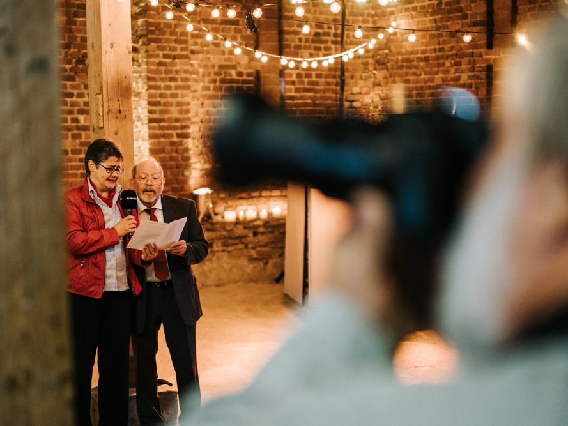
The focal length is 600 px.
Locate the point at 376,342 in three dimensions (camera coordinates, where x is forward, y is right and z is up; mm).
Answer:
(1982, 302, -424)

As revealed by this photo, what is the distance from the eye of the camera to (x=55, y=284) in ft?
4.27

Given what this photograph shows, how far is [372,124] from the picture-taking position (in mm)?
1828

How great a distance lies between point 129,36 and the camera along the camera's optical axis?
3829 mm

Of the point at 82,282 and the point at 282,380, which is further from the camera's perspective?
the point at 82,282

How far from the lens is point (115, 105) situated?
3.80 meters

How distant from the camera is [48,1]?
1268mm

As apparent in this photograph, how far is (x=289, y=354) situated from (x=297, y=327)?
176 millimetres

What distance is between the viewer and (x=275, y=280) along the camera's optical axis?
311 inches

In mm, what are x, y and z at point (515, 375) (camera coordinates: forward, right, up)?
(1558, 599, -422)

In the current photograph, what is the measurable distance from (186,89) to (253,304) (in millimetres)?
2608

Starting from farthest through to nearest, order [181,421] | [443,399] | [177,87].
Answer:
1. [177,87]
2. [181,421]
3. [443,399]

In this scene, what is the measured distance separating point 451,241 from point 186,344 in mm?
2081

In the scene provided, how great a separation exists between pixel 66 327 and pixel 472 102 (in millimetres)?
6078

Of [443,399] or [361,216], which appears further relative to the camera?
[361,216]

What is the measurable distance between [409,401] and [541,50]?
1.02 meters

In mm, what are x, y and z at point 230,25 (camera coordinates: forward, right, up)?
(7149, -626, 2210)

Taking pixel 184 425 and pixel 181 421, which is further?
pixel 181 421

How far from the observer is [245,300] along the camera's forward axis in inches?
276

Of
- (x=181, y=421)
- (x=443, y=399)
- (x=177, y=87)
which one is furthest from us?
(x=177, y=87)

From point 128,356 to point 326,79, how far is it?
17.5 ft

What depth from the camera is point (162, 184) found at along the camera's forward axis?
357 centimetres

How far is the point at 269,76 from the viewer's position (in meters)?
7.49
